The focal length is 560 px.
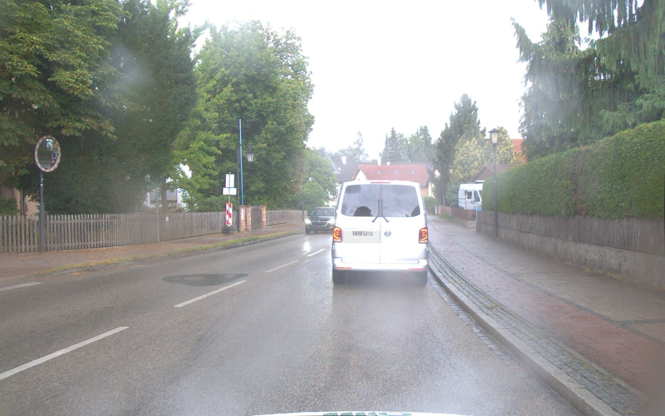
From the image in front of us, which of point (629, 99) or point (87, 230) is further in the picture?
point (87, 230)

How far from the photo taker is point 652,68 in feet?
40.8

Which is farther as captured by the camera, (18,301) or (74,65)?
(74,65)

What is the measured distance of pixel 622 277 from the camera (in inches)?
401

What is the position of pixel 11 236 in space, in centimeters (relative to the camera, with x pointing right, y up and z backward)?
(-886, -82, -1519)

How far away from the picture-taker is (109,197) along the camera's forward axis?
17804 millimetres

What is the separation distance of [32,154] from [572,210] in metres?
14.4

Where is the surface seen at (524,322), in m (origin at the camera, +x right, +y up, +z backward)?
(2.32, -1.40, -6.97)

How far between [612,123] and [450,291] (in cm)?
570

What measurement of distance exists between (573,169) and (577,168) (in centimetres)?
16

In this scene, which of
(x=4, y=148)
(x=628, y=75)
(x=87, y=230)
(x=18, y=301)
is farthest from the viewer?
(x=87, y=230)

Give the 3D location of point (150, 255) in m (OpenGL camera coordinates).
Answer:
(-5.03, -1.29, -14.97)

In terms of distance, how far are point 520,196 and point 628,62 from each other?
233 inches

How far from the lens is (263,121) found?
37.4m

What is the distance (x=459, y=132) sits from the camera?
53308 millimetres

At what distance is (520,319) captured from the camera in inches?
272

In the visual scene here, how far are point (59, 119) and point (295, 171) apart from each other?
28.5 metres

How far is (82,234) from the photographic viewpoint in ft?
55.8

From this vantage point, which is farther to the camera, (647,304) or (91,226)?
(91,226)

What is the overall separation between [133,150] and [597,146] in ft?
51.2

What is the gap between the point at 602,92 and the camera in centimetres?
1417

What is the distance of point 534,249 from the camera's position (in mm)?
16264

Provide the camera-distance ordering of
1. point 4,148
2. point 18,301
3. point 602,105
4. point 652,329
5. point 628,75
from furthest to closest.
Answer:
point 4,148, point 602,105, point 628,75, point 18,301, point 652,329
